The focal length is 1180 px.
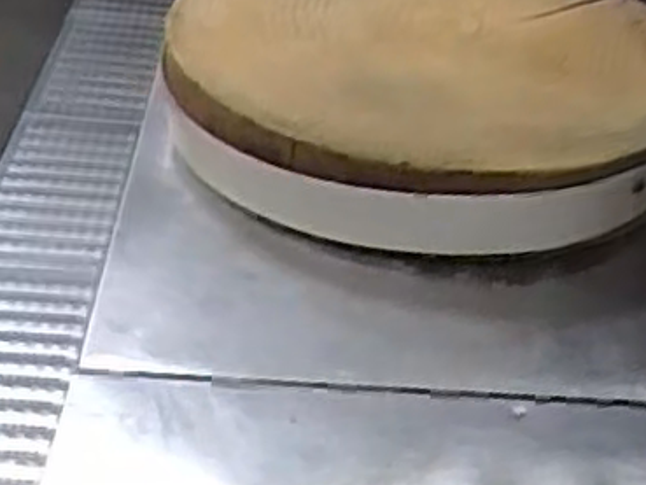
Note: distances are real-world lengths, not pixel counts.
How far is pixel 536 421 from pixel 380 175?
0.680 feet

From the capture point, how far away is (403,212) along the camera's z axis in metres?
0.852

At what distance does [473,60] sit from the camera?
1.030 m

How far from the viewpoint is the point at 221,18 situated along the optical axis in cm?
102.8

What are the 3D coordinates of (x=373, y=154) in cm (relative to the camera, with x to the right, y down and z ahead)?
(3.7, -6.4, 86.3)

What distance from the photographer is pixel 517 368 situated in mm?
805

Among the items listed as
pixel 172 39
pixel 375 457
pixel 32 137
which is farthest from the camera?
pixel 32 137

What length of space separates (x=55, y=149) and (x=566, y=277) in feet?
5.927

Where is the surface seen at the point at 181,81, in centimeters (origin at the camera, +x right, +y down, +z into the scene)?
(-11.5, -13.0, 94.9)

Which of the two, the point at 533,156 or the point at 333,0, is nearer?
the point at 533,156

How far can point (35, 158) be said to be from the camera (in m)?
2.478

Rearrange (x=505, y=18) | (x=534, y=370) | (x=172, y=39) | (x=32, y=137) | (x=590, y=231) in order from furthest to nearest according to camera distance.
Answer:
(x=32, y=137)
(x=505, y=18)
(x=172, y=39)
(x=590, y=231)
(x=534, y=370)

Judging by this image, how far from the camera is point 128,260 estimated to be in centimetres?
85.7

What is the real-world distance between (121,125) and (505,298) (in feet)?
6.148

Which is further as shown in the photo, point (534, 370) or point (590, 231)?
point (590, 231)

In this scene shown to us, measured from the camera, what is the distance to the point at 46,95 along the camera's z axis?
2663mm

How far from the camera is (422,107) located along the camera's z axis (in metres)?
0.925

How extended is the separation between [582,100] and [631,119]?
0.167ft

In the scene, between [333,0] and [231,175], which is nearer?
[231,175]

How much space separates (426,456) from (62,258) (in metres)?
1.565

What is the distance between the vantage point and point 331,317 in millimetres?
806

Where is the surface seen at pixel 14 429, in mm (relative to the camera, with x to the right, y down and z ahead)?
(-480, 292, 1837)

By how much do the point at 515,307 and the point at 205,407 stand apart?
0.824 feet
